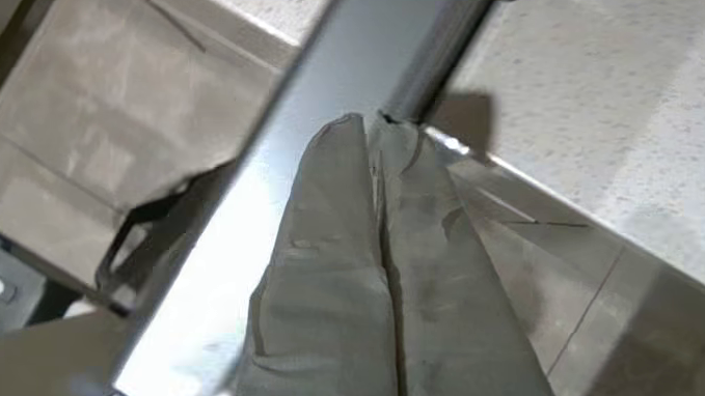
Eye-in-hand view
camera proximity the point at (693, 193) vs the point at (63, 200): The point at (693, 193).
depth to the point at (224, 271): 17 cm.
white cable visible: No.
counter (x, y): (676, 91)
